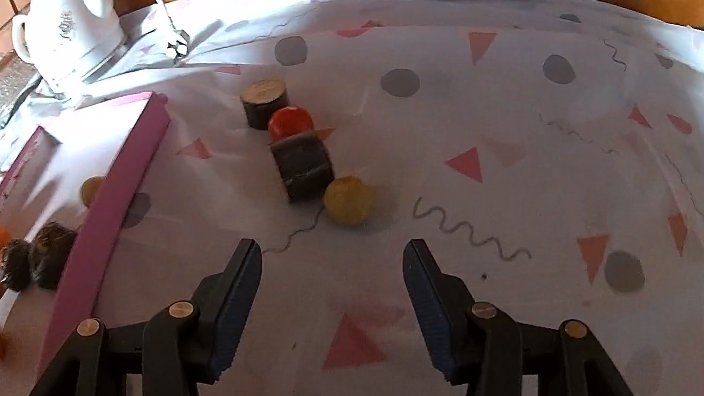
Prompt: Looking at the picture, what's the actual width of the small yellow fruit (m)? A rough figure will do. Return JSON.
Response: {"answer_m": 0.03}

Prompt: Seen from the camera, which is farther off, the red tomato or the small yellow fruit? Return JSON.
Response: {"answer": "red tomato"}

